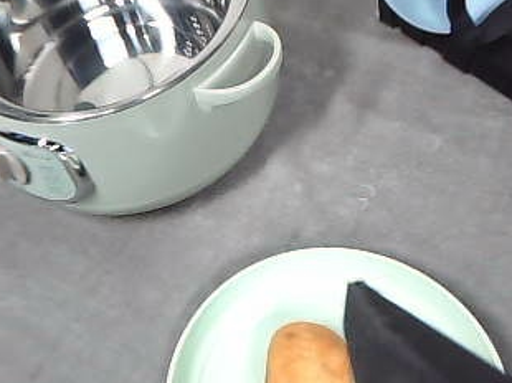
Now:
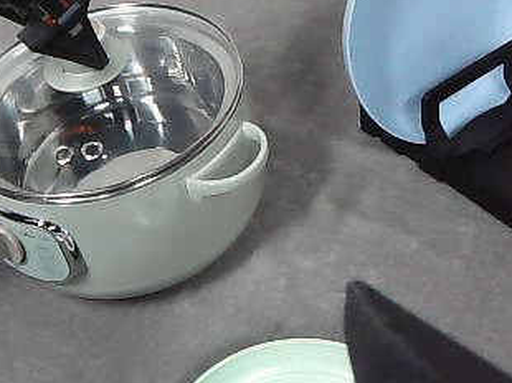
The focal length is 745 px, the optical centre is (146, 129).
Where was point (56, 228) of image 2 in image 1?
[60, 147]
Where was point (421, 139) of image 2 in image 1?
[446, 28]
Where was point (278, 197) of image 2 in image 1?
[292, 98]
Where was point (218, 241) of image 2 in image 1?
[230, 150]
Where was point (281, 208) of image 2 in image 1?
[296, 110]
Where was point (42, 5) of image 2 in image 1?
moved
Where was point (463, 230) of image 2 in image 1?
[490, 124]
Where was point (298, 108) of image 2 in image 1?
out of view
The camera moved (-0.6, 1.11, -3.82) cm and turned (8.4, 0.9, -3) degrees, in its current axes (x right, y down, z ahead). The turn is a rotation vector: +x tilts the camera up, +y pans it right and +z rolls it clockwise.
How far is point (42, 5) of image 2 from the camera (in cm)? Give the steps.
Same point in image 1: it moved, so can't triangulate
Depth by eye ≈ 51.7 cm
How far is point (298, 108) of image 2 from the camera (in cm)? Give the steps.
Same point in image 1: out of view, so can't triangulate
Depth by eye ≈ 74.4 cm
